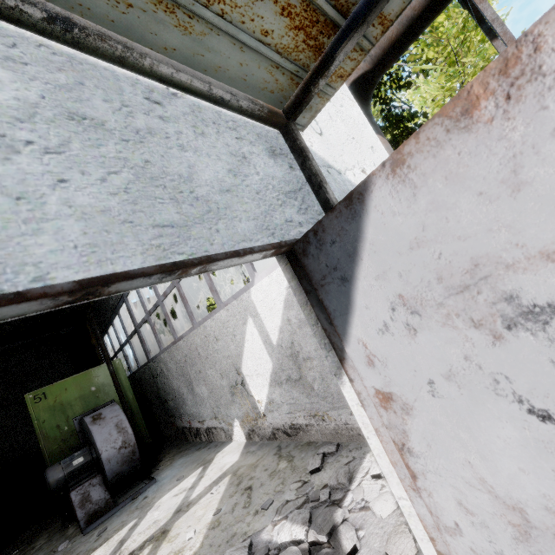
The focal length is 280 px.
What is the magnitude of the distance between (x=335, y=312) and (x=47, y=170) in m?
1.11

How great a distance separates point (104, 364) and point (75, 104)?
8195mm

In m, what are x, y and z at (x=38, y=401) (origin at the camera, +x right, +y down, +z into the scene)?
(-5.54, 2.87, 6.44)

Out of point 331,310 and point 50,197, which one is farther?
point 331,310

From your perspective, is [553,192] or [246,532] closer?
[553,192]

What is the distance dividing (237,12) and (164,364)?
335 inches

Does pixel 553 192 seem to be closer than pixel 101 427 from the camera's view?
Yes

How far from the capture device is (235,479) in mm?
4398

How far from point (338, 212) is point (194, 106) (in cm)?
89

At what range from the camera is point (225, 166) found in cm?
127

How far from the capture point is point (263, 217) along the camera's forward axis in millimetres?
1276

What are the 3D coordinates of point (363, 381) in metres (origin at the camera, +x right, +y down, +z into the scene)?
(0.37, 0.45, 1.20)

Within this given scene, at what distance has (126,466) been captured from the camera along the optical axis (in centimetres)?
586

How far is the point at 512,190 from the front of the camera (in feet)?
2.10

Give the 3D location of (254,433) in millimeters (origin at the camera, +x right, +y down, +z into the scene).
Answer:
(-456, 3092, 5512)

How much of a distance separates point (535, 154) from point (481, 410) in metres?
0.72

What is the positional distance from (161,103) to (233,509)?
176 inches

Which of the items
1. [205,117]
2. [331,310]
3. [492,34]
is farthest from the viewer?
[492,34]

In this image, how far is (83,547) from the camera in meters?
4.62

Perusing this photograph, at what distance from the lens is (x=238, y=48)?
1.20 meters

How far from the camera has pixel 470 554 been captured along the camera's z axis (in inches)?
40.4

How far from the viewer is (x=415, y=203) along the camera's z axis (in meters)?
0.82

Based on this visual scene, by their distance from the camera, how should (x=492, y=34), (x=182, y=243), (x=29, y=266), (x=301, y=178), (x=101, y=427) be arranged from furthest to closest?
(x=101, y=427), (x=492, y=34), (x=301, y=178), (x=182, y=243), (x=29, y=266)
